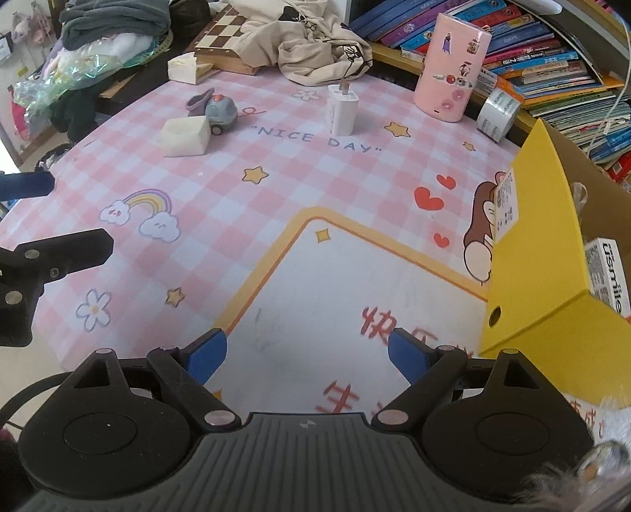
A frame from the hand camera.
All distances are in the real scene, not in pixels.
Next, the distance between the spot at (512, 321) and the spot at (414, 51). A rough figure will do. around 52 centimetres
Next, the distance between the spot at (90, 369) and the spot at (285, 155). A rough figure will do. around 28 centimetres
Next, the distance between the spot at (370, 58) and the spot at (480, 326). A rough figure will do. around 45 centimetres
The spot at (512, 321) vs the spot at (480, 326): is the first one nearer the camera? yes
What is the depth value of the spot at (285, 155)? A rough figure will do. around 30 centimetres
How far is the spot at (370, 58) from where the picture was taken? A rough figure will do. around 41 centimetres
